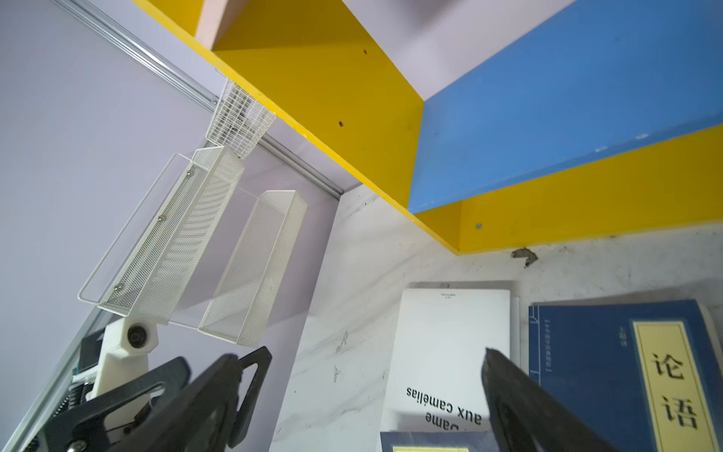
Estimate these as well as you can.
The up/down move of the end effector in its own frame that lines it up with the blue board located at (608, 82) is nine centimetres up.
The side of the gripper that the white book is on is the right.
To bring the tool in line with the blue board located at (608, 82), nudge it right.
